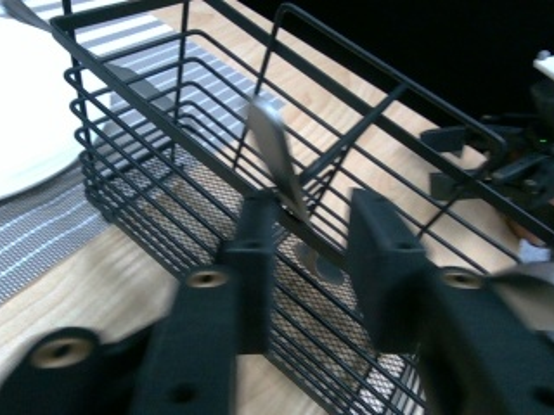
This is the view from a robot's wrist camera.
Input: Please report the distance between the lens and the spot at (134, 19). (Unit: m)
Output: 0.392 m
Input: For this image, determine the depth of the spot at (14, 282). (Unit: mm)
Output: 202 mm
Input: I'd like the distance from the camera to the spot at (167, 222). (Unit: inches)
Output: 10.0 in
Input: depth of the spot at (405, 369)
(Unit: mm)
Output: 234 mm
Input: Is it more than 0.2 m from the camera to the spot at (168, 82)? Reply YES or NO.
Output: YES
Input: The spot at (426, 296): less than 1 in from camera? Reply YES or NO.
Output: NO
